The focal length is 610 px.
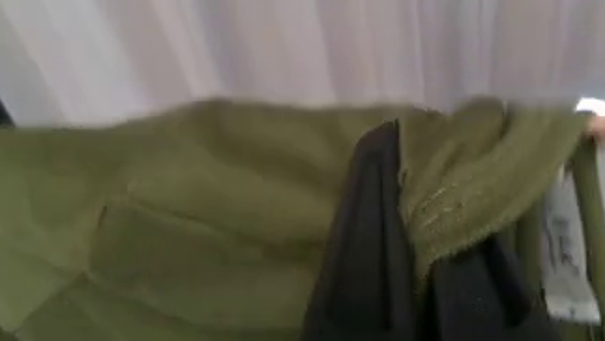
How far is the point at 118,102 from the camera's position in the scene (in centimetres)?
128.9

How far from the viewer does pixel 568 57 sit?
1463mm

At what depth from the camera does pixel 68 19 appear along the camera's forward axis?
3.753 ft

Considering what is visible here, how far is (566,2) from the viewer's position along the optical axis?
1344 millimetres

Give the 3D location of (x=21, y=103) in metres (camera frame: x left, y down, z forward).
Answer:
(0.550, -0.133, 1.234)

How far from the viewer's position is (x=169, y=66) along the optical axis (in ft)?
4.132

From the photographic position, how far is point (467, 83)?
1442mm

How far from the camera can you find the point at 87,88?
1256mm

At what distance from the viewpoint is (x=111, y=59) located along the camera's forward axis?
1.218 m

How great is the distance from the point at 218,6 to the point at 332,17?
23.8cm

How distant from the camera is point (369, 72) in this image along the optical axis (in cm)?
137.8

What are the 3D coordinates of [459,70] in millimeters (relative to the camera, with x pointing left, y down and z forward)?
(-384, -240, 1411)

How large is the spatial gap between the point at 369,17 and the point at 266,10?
224 mm

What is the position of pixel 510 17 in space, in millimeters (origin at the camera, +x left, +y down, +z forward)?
(-484, -352, 1340)
